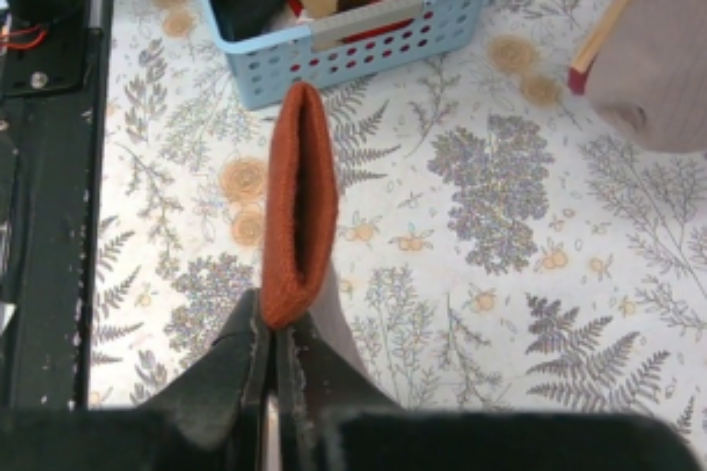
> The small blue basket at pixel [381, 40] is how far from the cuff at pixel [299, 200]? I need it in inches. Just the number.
14.1
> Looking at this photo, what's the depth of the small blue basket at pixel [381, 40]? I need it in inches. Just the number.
17.8
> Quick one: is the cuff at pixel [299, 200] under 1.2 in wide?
yes
